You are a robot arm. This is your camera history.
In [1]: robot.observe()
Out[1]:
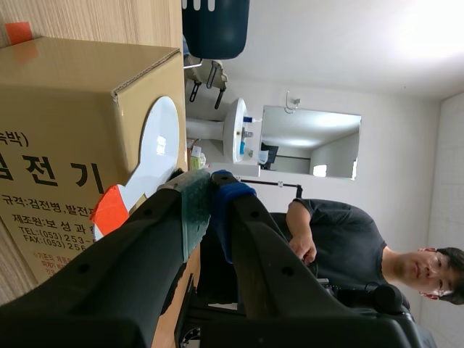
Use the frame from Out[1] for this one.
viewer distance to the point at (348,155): 2.6 m.
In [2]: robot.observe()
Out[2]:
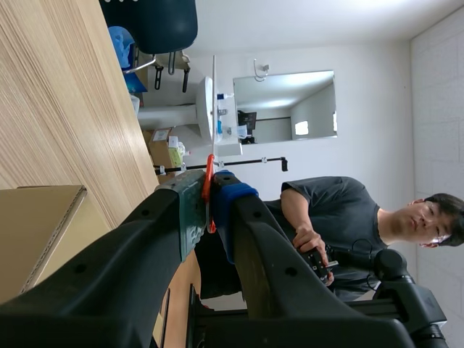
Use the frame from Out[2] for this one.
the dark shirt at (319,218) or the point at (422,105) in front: The dark shirt at (319,218).
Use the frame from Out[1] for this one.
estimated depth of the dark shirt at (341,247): 1.0 m.
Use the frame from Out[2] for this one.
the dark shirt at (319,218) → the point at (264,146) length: 1.6 m.
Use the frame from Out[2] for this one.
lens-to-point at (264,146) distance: 2.6 m.
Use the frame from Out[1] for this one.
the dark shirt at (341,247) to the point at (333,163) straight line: 1.8 m.
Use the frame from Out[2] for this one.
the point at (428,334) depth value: 0.8 m.
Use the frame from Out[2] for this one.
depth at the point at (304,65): 2.5 m.
